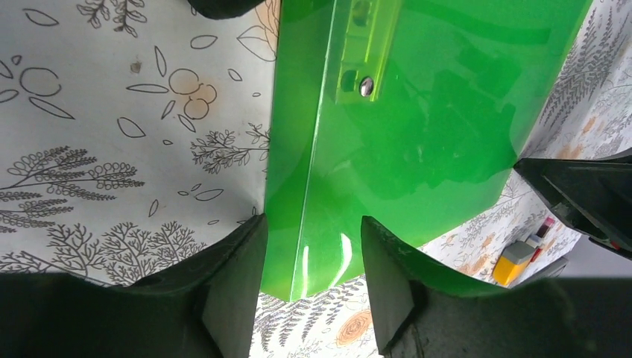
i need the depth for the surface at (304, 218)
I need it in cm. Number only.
14.8
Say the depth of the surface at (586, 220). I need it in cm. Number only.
27.6
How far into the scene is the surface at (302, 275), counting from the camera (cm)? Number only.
16.6
